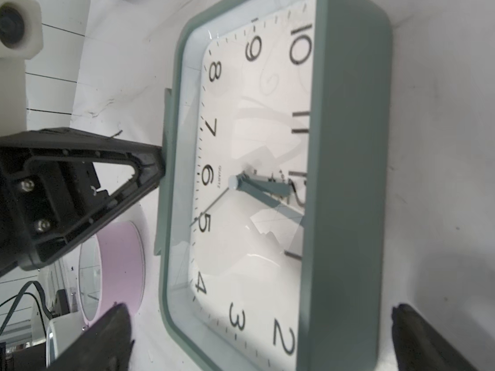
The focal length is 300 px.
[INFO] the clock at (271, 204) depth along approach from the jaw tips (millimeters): 30
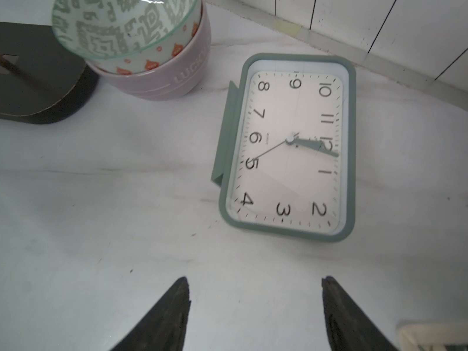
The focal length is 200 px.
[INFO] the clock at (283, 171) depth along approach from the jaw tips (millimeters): 81
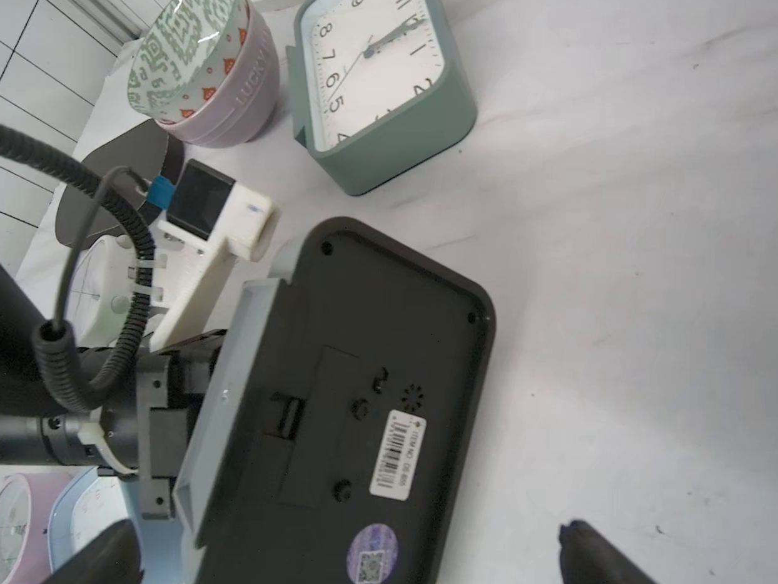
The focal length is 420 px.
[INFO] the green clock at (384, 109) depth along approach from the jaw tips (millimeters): 205
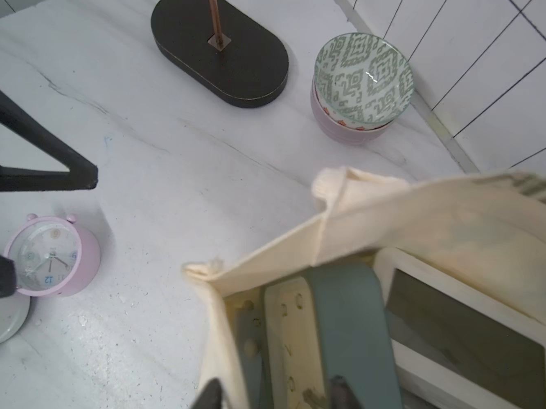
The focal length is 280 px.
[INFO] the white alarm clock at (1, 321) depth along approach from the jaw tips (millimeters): 149
